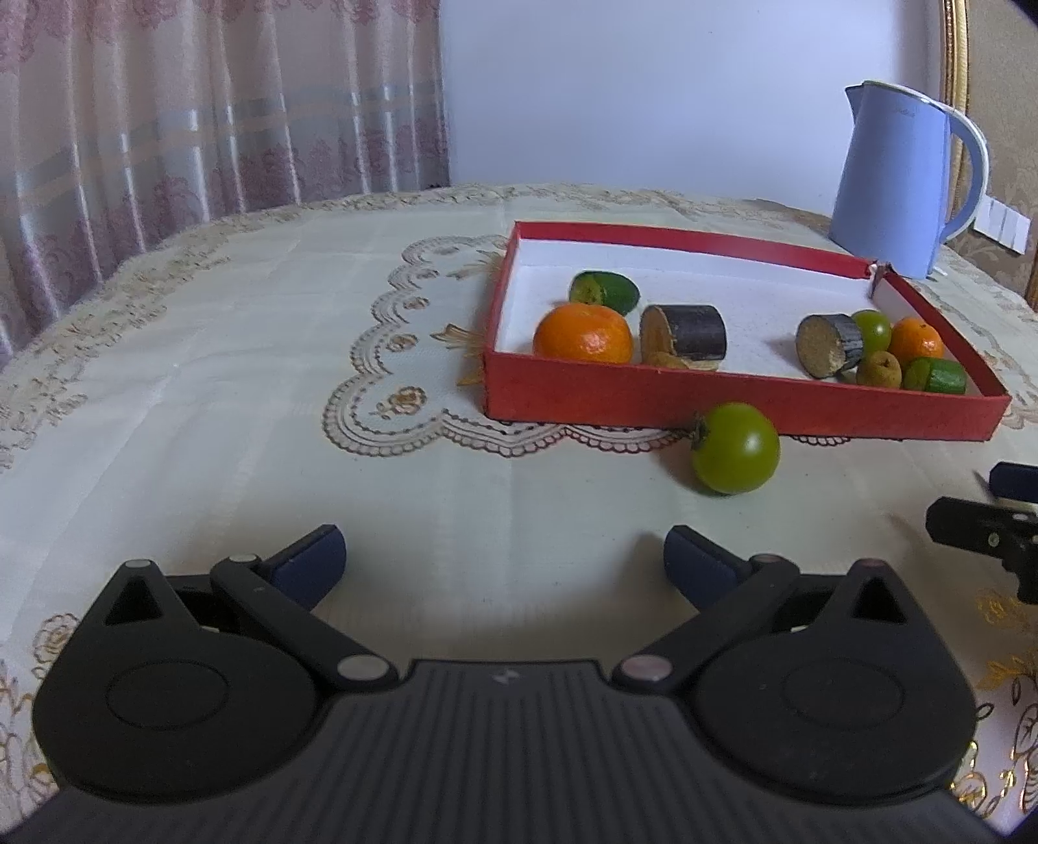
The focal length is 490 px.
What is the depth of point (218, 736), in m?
0.040
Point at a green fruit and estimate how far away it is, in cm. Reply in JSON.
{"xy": [737, 449], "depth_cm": 15.6}
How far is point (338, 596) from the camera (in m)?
0.139
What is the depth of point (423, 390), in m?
0.226
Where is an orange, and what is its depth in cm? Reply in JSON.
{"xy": [575, 332], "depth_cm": 20.4}
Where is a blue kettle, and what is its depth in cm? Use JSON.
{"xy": [892, 200], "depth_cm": 38.0}
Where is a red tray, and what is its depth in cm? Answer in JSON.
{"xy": [744, 276], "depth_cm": 32.7}
